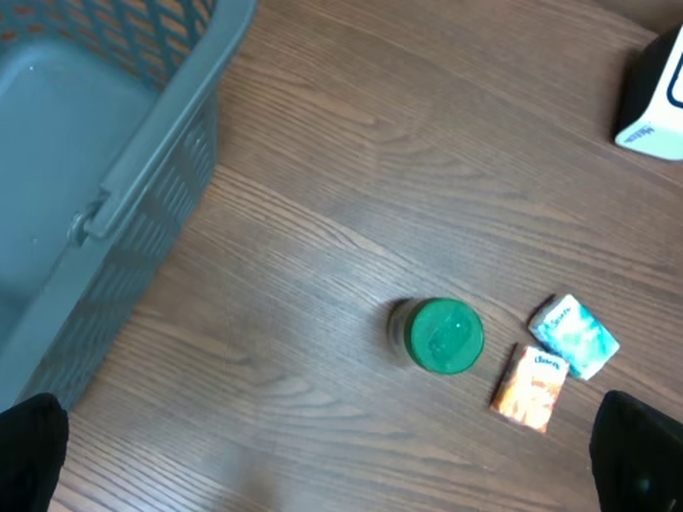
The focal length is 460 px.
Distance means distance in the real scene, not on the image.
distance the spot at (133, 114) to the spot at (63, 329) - 12.7 inches
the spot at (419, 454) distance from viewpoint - 18.6 inches
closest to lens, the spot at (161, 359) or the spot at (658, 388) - The spot at (161, 359)
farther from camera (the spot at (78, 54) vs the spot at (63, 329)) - The spot at (78, 54)
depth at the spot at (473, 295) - 19.5 inches
